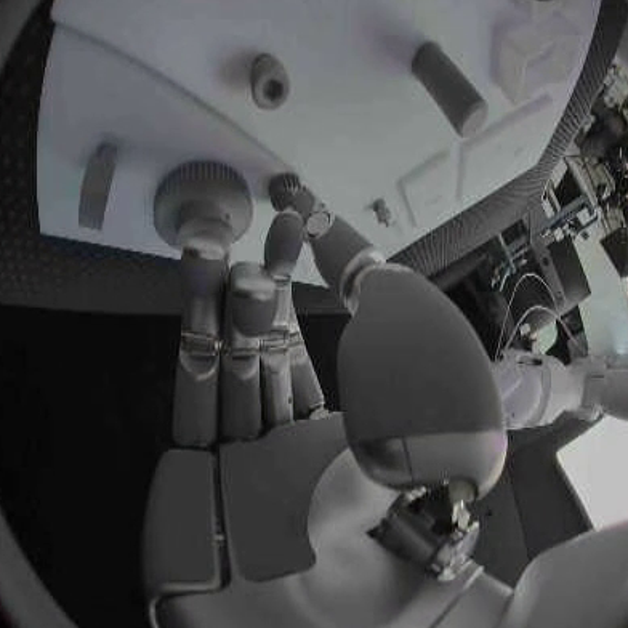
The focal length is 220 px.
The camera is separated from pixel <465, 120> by 53 mm.
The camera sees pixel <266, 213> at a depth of 150 mm.
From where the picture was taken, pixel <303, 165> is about 110 mm away.
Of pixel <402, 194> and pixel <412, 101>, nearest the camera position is pixel <412, 101>.
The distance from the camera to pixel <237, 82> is 57 mm.
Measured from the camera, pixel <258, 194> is 131 mm away.
